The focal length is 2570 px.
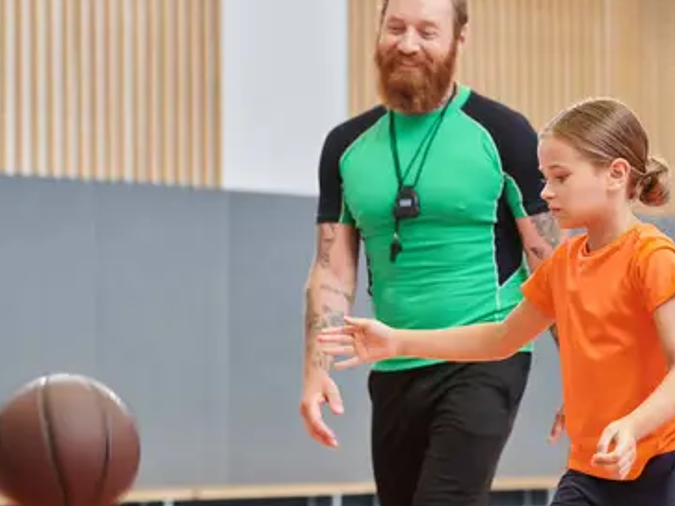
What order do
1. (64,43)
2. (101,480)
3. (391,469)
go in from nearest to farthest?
(391,469) → (101,480) → (64,43)

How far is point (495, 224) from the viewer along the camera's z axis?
6.67 m

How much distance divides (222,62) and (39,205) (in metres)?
1.99

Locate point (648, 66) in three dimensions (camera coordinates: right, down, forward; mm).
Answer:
(2725, -1640, 22540)

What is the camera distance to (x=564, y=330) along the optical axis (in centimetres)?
540

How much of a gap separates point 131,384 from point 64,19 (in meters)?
2.65

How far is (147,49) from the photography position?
61.6ft

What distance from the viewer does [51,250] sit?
1814cm

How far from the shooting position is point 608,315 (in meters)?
5.23

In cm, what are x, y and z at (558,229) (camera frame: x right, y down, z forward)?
(57, -6, 659)

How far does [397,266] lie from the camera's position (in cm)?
661

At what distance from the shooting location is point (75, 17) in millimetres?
18319

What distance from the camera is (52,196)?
18118 millimetres

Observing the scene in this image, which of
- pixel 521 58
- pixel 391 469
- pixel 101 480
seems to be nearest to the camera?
pixel 391 469

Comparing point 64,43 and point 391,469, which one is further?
point 64,43

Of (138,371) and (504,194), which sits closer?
(504,194)

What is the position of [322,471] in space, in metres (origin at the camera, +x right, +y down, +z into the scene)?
(-0.11, 1.68, 19.77)

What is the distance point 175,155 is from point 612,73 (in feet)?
16.0

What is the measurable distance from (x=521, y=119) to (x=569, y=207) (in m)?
1.37

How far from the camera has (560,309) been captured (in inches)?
215

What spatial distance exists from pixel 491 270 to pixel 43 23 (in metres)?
11.9

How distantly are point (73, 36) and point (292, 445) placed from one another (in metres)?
3.62
